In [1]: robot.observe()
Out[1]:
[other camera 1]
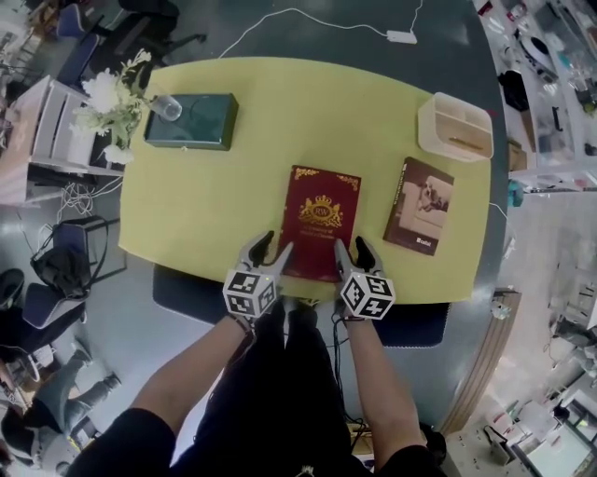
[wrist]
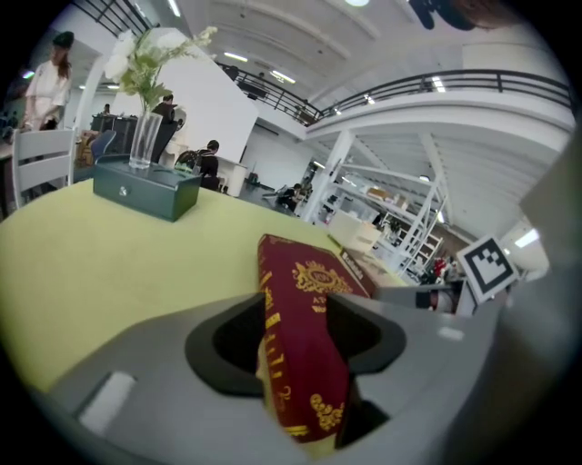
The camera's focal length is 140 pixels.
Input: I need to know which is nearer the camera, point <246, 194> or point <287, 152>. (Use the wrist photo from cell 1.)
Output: Point <246, 194>
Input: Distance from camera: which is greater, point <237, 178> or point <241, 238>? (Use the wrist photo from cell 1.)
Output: Point <237, 178>
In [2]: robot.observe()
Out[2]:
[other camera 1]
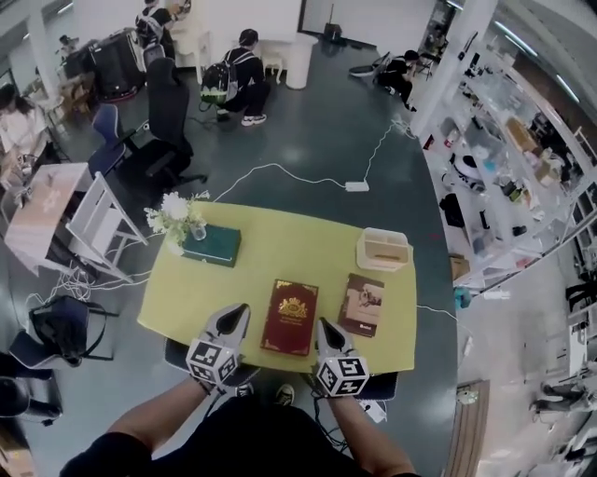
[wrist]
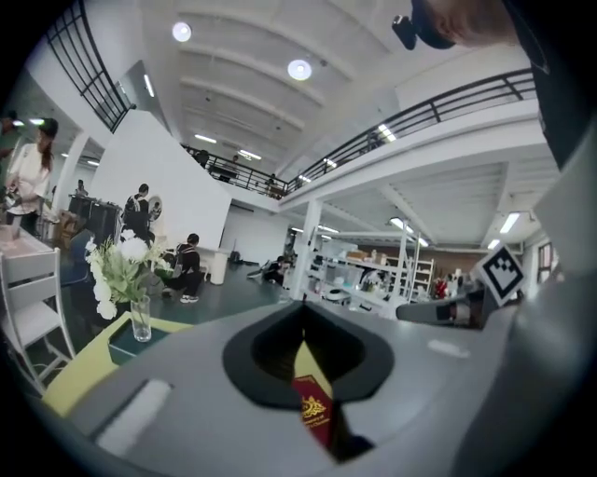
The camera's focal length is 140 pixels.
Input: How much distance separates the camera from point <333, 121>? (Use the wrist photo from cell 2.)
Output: 353 centimeters
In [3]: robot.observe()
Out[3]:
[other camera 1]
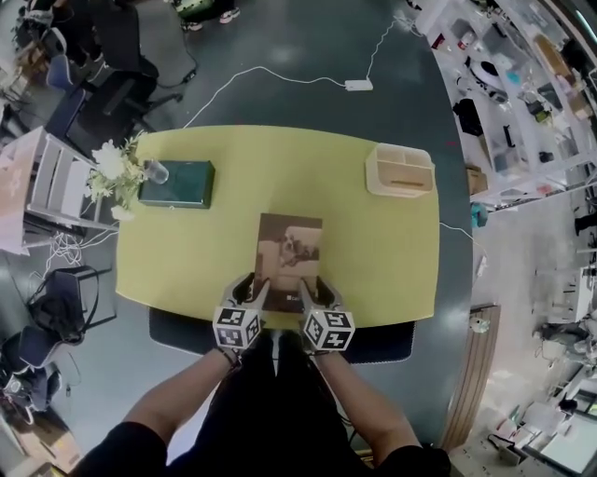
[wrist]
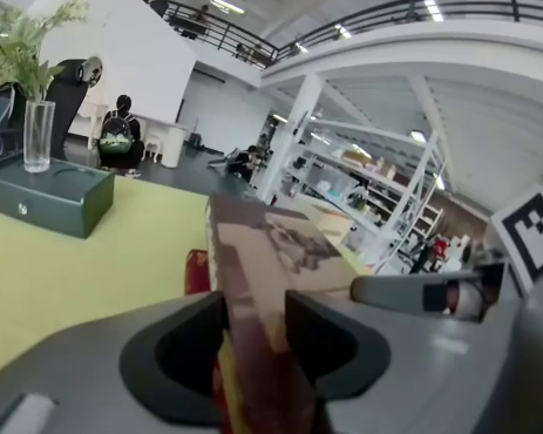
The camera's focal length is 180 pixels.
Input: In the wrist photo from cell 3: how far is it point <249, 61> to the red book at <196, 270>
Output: 560 centimeters
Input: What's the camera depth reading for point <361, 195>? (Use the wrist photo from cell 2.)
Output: 301 centimeters
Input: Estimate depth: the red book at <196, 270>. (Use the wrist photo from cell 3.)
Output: 23 centimeters
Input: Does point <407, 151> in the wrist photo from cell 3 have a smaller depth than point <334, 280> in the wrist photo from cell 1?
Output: No
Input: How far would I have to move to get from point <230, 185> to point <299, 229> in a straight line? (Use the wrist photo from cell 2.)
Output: 398 centimeters
